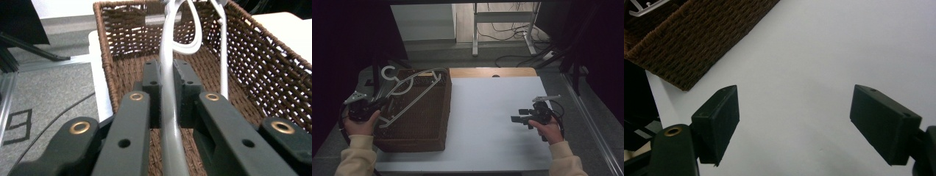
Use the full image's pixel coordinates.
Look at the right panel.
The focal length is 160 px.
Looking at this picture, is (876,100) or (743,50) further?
(743,50)

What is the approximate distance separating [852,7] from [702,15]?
271 mm

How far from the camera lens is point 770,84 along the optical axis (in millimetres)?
258

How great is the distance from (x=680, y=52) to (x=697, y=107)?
0.366ft

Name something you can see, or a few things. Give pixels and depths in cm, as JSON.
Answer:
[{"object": "basket", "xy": [693, 47], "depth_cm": 31.5}]

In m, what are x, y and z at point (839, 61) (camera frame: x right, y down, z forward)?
(0.085, -0.038, 0.225)

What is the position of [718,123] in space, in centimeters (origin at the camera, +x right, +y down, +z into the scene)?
(-2.8, 1.6, 7.2)

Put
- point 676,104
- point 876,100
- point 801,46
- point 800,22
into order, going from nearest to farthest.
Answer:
point 876,100
point 801,46
point 800,22
point 676,104

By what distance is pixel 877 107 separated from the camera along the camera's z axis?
79 millimetres

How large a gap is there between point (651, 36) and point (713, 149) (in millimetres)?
296

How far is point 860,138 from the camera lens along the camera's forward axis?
0.165 metres

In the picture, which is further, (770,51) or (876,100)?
(770,51)

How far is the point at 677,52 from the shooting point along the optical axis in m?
0.302

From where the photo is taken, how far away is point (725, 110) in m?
0.080

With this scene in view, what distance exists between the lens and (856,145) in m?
0.164

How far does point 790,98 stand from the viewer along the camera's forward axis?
22.9 cm

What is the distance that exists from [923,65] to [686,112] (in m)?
0.379

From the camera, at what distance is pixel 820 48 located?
0.831 ft
